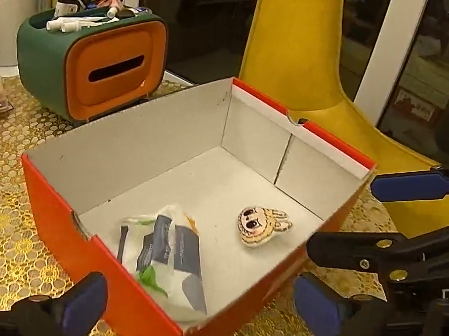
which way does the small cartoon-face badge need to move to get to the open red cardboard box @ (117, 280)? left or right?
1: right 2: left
2: left
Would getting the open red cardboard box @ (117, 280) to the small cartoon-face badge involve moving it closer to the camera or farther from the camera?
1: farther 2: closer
1: farther
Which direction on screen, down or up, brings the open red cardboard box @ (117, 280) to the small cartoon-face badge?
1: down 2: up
2: up
